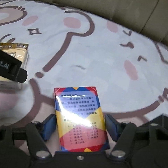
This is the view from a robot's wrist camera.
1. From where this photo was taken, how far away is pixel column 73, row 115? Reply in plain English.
12.7 cm or so.
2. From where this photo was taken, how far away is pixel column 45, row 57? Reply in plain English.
21.5 cm or so.
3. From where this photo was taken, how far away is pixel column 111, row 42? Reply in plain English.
27.4 cm or so.
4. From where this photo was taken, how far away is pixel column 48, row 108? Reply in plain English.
17.1 cm or so.
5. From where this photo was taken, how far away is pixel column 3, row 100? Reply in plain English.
16.0 cm or so.
